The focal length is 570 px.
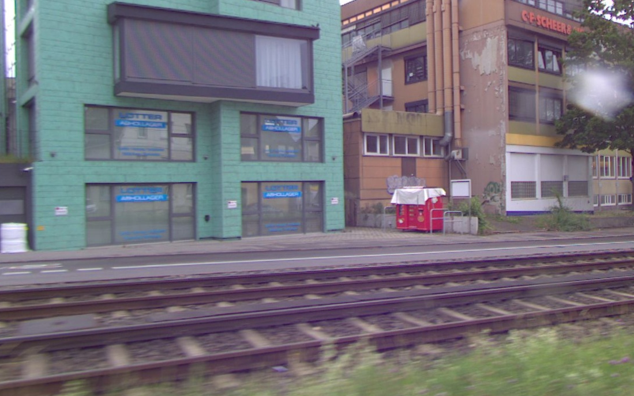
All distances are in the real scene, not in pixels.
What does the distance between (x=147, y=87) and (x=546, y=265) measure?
56.9 ft

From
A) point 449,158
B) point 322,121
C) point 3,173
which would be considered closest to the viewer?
point 3,173

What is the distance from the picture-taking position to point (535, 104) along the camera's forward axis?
112 ft

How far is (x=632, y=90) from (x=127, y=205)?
25859 mm

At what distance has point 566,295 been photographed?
7.99 m

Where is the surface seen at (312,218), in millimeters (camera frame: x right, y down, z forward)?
(-155, 934, 27645)

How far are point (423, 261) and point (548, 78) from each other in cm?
2818

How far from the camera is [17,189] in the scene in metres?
22.5

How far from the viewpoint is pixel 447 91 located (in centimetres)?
3465

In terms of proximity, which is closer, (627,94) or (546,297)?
(546,297)

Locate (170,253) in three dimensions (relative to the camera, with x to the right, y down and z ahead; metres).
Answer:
(-3.84, 1.42, 15.63)

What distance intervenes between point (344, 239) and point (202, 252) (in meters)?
5.80

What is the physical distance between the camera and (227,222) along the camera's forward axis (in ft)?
81.3

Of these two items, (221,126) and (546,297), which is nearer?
(546,297)

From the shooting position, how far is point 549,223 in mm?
26881

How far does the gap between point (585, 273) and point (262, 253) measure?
8182 millimetres

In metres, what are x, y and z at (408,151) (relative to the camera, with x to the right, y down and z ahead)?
(5.60, -2.72, 34.00)

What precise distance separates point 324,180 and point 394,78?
1508cm

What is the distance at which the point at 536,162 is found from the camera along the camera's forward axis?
113 feet

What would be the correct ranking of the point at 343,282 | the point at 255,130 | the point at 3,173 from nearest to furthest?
the point at 343,282
the point at 3,173
the point at 255,130

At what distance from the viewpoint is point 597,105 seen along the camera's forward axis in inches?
1177

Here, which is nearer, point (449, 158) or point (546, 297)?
point (546, 297)

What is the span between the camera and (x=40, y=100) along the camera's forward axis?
21.9 m
